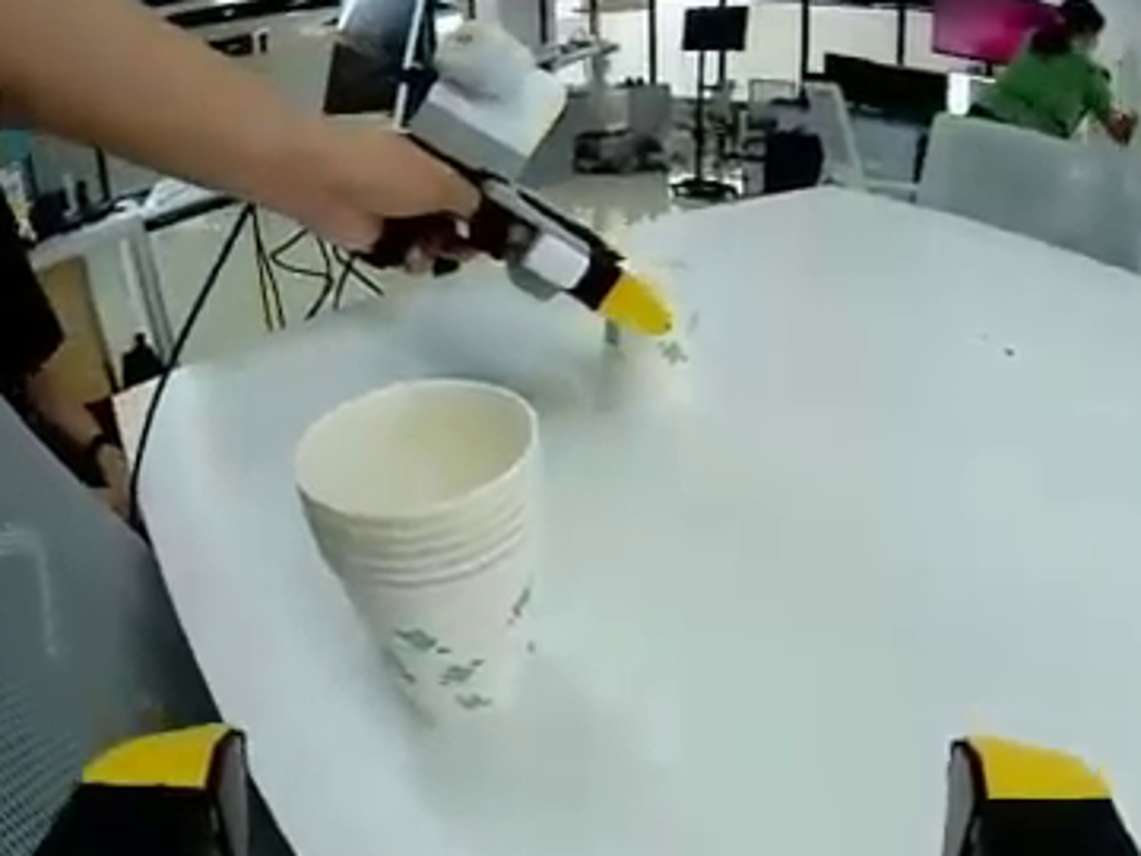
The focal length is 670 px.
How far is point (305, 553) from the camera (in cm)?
30.9
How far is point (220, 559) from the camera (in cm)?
30.2
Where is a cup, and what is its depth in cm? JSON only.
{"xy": [416, 470], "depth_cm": 22.2}
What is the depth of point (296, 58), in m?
4.673
